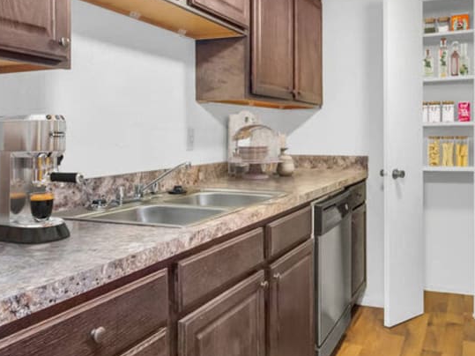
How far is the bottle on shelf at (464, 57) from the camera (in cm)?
351.9
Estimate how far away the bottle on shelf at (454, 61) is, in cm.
353.3
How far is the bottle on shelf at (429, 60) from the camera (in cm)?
362.3
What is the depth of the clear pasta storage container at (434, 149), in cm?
365.2
